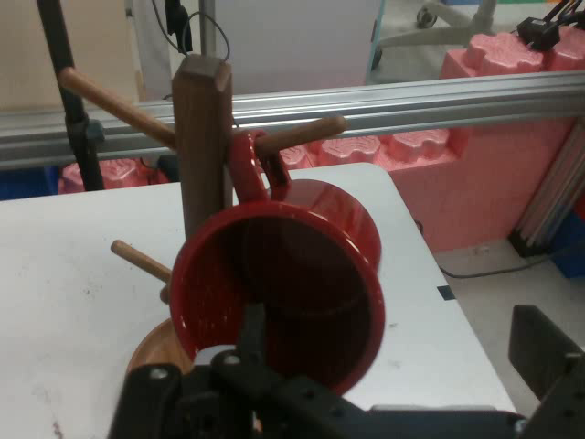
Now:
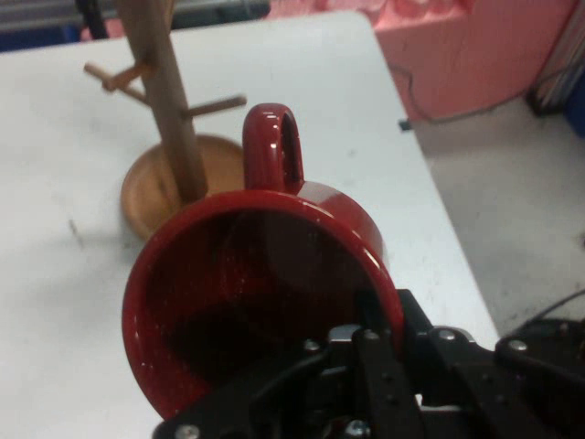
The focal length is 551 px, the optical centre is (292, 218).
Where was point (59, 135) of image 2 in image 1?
[48, 305]
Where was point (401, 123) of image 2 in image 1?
[441, 288]
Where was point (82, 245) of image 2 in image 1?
out of view
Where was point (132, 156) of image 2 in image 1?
[137, 331]
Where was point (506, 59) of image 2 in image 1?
[493, 201]
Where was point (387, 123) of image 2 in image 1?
[427, 289]
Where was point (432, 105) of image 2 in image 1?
hidden
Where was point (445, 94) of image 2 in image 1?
[433, 233]
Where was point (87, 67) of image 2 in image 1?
[116, 247]
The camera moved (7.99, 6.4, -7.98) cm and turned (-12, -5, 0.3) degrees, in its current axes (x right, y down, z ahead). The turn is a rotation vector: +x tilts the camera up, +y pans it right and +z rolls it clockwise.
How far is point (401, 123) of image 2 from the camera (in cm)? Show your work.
In image 1: (441, 288)
Lens distortion: small
With the camera's turn undone = (441, 288) rotated by (12, 5, -0.3) degrees = (493, 171)
Disparity in x = 493 - 401 = 92 px
Pixels from centre = 493 - 292 = 201 px
Depth = (focal length · move right - pixels from centre · move ahead) / disparity = (551 · 7.99 - 201 · (-7.98)) / 92 = (4402.49 - (-1603.98)) / 92 = 6006.47 / 92 = 65.3 cm
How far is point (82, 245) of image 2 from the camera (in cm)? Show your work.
In image 1: out of view, so can't triangulate
Depth ≈ 55.4 cm
